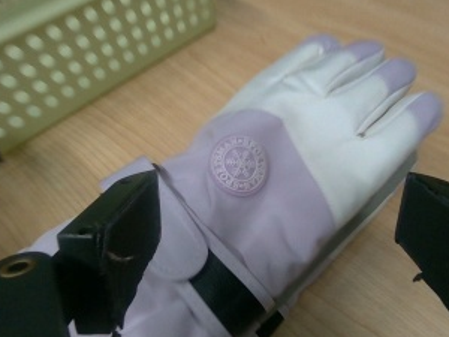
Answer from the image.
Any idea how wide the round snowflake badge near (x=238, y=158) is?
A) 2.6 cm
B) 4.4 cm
A)

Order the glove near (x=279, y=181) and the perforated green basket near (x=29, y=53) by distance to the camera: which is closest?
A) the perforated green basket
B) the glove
B)

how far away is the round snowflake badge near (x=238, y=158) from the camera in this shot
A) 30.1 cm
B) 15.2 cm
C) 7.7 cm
B)

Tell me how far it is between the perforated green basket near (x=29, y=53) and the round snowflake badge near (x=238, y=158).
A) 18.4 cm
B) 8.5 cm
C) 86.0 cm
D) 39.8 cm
A)

